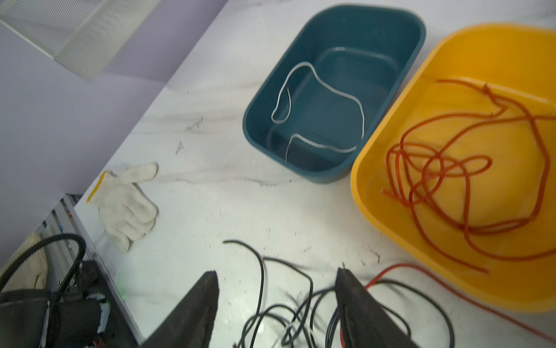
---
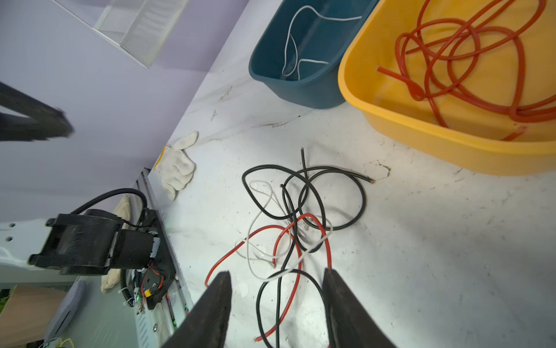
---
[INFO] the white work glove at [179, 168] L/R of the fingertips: left
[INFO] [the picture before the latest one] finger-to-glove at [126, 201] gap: 39.3 cm
